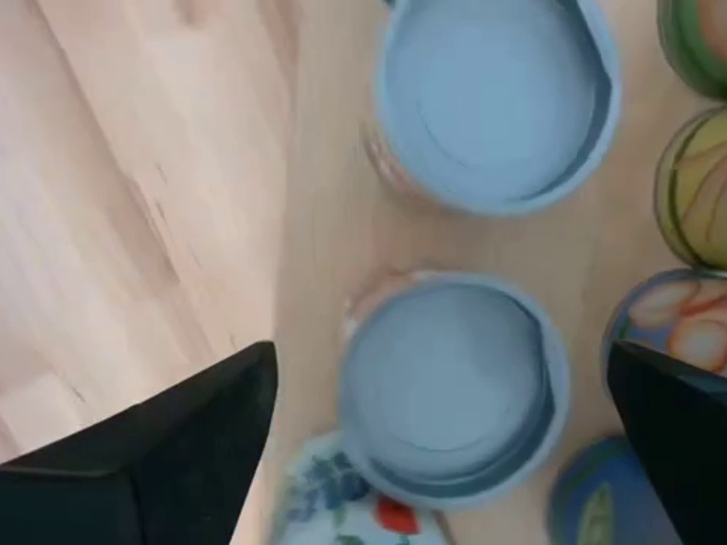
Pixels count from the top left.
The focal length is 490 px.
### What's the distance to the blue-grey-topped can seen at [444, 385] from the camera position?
That's 13.0 cm.

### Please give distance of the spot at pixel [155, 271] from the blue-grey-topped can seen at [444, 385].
My estimate is 24.4 cm.

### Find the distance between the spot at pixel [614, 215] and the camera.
18.5 cm or so.

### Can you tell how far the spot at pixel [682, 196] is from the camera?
About 16.9 cm.

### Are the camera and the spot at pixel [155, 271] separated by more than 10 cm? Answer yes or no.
Yes

